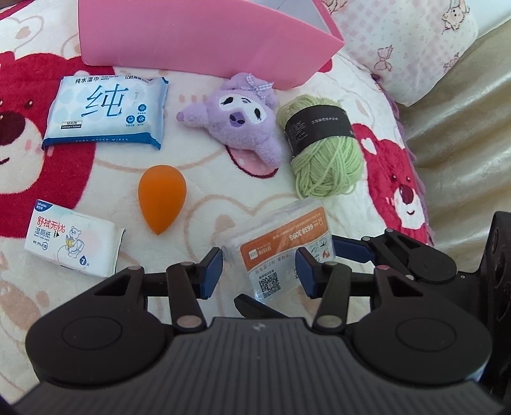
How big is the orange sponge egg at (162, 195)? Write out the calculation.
Real size ~ 5.4 cm
Opposite edges: (162, 164), (162, 233)
Size in the image = 233 - 164 = 69 px
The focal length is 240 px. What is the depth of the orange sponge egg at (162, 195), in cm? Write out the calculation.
Depth = focal length * real size / size in the image = 240 * 5.4 / 69 = 18.8 cm
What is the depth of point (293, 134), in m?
0.252
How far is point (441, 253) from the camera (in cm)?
14.5
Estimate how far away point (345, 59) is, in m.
0.433
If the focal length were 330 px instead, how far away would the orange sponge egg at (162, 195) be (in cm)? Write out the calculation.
Depth = focal length * real size / size in the image = 330 * 5.4 / 69 = 25.8 cm
